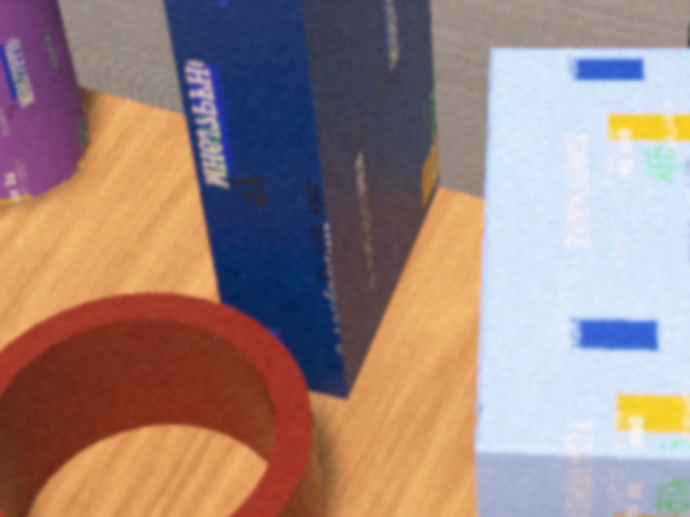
Camera-to-spot at pixel (599, 167) range?
306 millimeters
which is nearer, the spot at pixel (112, 388) or the spot at pixel (200, 47)
the spot at pixel (200, 47)
How far away does the spot at pixel (388, 288) sit from the point where this was shot?
526 millimeters
Tell me how far into the scene the spot at pixel (79, 14) sits, measured from the camera.
1093 millimeters
Compute the depth of the spot at pixel (294, 136) in camera coordinates.
432 millimeters
Judging from the image, how far is the spot at pixel (599, 167) from the spot at pixel (200, 47)?
143 millimeters
what depth is the spot at pixel (90, 498) at
492 millimeters
If I drew a straight line from the spot at pixel (112, 388) to the spot at pixel (90, 498), how long would it be?
31 millimeters
